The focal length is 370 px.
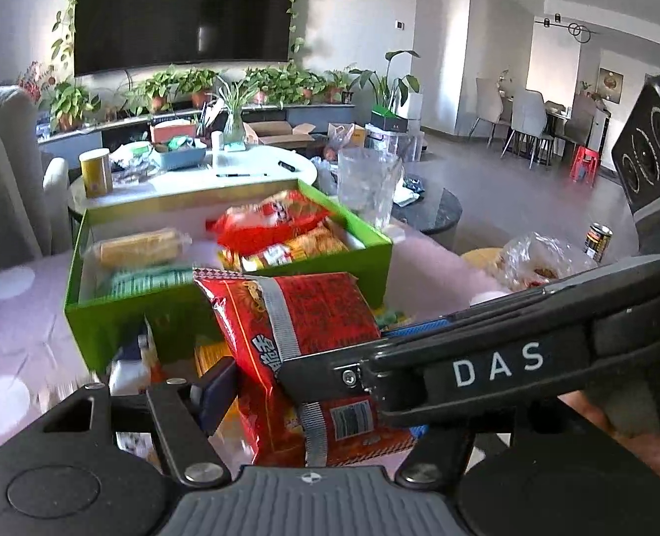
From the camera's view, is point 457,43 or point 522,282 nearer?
point 522,282

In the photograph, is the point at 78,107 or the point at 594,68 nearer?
the point at 78,107

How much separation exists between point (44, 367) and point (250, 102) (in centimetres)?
254.8

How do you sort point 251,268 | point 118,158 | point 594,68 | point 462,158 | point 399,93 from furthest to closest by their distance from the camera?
1. point 594,68
2. point 462,158
3. point 399,93
4. point 118,158
5. point 251,268

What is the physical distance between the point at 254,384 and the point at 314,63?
3.05 meters

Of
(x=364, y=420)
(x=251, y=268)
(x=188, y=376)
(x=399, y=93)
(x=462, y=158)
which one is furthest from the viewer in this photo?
(x=462, y=158)

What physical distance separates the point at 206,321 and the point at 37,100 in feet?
7.57

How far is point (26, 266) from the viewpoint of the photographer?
1.151 feet

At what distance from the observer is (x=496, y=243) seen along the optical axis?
1920 mm

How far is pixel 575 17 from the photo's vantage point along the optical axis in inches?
127.58

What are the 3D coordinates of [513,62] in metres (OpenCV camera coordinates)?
(2.547, -2.815, 4.067)

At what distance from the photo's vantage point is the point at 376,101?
298.4 centimetres

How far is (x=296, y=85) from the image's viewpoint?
2.48m

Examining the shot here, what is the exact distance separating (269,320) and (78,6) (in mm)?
2560

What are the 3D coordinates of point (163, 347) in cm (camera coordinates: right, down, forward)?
(-12.4, 5.9, 25.4)

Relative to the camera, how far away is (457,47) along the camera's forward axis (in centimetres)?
354.2

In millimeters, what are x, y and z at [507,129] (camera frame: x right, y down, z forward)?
(2323, -1802, 4212)

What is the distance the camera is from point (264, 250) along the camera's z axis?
1.110 feet

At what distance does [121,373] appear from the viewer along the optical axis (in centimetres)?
20.5

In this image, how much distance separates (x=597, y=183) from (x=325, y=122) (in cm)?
371.4

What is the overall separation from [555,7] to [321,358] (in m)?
5.80

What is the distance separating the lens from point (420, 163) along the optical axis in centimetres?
299.8
